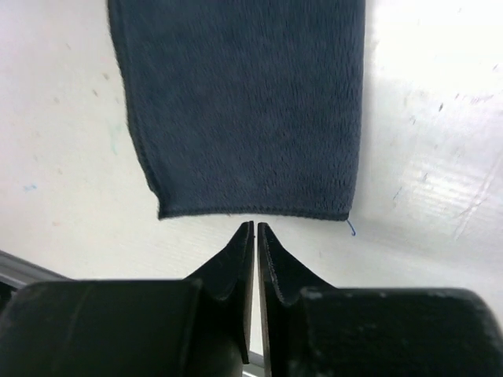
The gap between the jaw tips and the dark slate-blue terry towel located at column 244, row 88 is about 8 cm.
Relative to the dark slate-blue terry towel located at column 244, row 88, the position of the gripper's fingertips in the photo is lower.
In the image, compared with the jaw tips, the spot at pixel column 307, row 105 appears higher.
